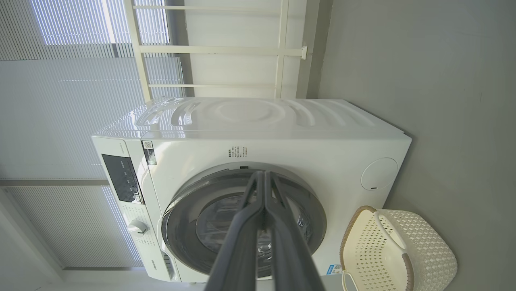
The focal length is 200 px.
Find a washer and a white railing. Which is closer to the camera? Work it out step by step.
Washer: at (183, 150), depth ~ 44.0 cm
White railing: at (280, 51), depth ~ 103.4 cm
Comparison: 44.0 < 103.4
Closer: washer
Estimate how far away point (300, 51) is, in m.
1.035
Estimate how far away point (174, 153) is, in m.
0.444
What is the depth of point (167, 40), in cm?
102.2
